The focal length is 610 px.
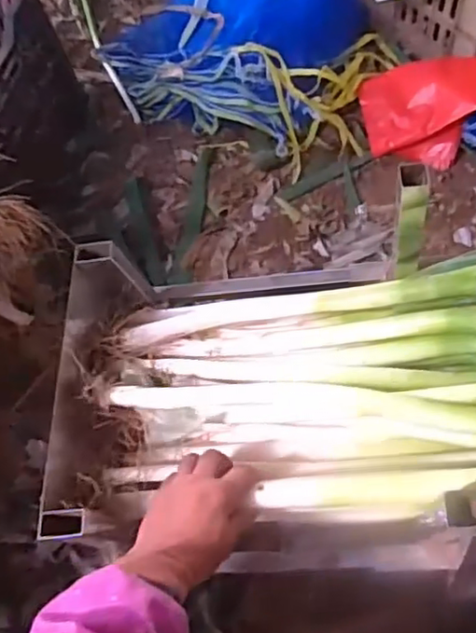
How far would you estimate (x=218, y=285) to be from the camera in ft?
2.620

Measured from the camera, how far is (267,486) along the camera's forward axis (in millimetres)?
571

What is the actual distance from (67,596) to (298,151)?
79.0cm

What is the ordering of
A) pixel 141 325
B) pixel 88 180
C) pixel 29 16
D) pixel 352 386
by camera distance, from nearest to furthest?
pixel 352 386 → pixel 141 325 → pixel 29 16 → pixel 88 180

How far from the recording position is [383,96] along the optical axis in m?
1.016

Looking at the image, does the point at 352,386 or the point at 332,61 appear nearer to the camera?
the point at 352,386

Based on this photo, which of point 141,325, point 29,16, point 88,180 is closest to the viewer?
point 141,325

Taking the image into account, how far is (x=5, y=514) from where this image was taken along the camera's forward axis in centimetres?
85.8

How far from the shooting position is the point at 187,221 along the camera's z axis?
41.48 inches

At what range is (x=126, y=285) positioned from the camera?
70.8cm

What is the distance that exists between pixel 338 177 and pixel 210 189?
22.2 cm

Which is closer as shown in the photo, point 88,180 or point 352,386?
point 352,386

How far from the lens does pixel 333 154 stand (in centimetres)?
104.6

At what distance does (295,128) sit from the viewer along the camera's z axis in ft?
3.363

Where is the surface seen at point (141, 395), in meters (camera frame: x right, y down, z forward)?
(-0.095, 0.078, 0.637)

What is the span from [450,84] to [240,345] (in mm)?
628

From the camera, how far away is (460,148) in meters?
1.021

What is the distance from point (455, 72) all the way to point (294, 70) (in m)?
0.272

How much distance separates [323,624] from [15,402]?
1.680ft

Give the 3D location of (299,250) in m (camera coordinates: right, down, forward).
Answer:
(0.103, -0.111, 0.996)

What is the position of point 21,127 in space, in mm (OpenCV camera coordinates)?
(-348, -312, 1024)

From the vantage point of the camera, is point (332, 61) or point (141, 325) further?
point (332, 61)

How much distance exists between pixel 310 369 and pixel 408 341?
105mm
